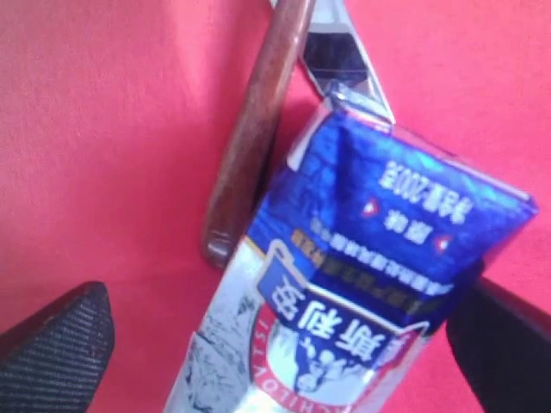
the dark wooden spoon at pixel (258, 128) gripper-relative location: left 0.006 m, then up 0.048 m, then forward 0.015 m
